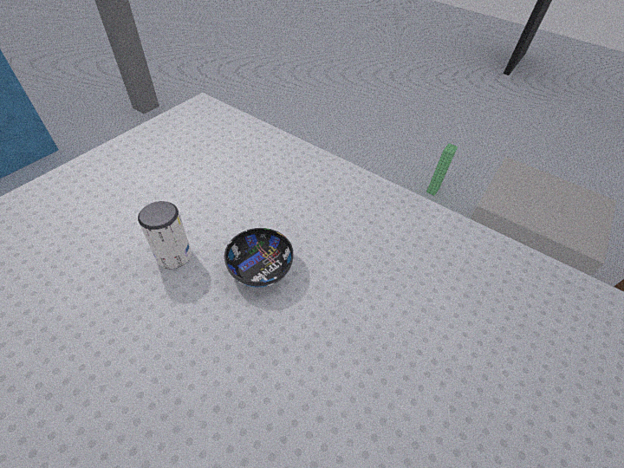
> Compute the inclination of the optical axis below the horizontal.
Approx. 50°
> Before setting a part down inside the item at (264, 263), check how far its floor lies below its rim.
Approx. 39 millimeters
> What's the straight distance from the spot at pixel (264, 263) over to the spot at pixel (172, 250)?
Approx. 170 millimeters
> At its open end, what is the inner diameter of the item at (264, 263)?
Approx. 120 millimeters
